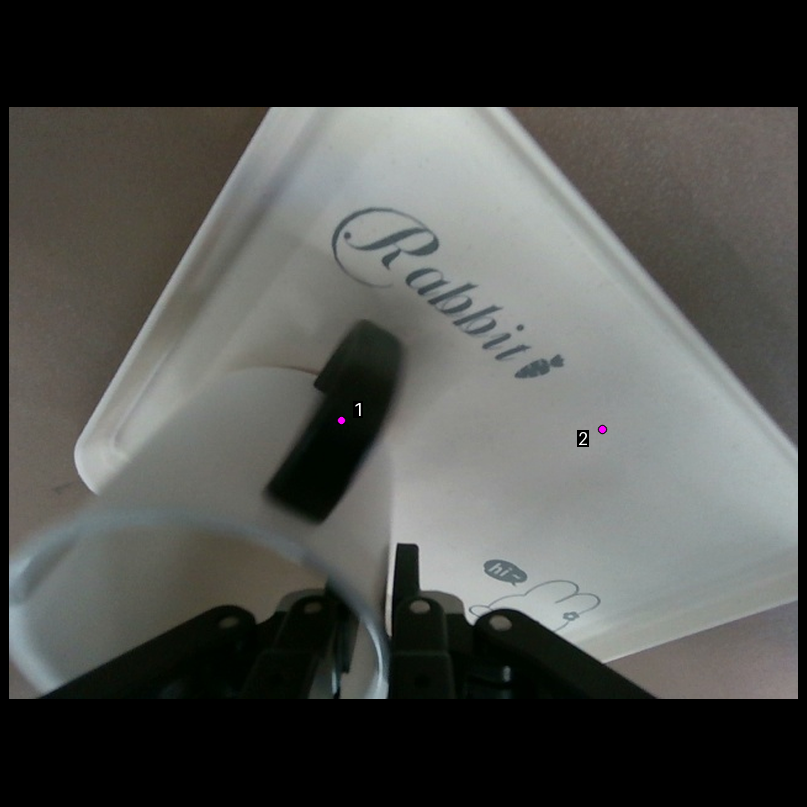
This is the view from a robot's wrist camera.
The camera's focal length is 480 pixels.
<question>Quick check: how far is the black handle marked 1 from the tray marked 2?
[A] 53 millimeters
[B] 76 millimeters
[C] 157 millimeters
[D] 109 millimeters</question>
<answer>D</answer>
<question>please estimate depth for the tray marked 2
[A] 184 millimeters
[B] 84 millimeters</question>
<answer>A</answer>
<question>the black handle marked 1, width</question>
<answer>19 millimeters</answer>
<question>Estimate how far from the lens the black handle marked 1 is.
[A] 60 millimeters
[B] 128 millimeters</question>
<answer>B</answer>
